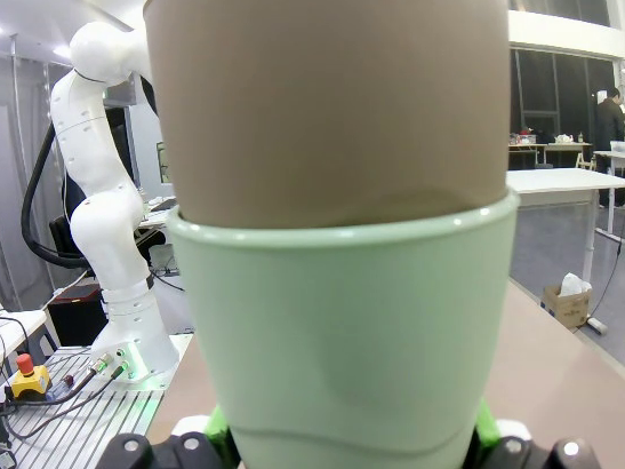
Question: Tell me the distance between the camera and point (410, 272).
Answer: 2.5 in.

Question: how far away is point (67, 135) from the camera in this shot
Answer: 26.4 in.

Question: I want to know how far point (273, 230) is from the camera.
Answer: 2.7 in.

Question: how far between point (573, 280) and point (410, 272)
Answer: 102.9 in.

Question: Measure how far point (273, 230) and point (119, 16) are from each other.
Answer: 170.0 in.

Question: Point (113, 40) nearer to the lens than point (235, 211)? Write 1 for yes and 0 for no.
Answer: 0

